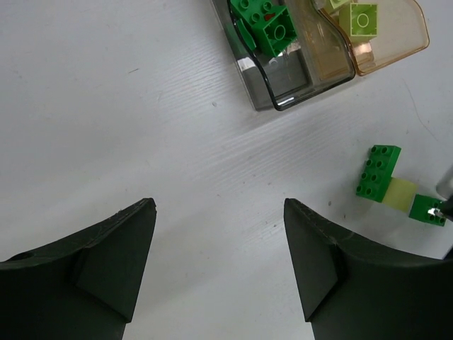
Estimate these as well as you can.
**Lateral offset, tool tip to the longer dark green lego at (378, 171)? Answer in cm. A rough figure will do.**
17 right

**Is the pale yellow-green lego at (364, 19) found on the right side of the jaws from the camera's view? Yes or no?**
yes

**Give me the depth of the pale yellow-green lego at (364, 19). Answer in cm. A rough figure will do. Just the number.**
28

**Teleop check — nudging the hand 6 cm forward, would it still be short of the longer dark green lego at (378, 171)? Yes or no?**
yes

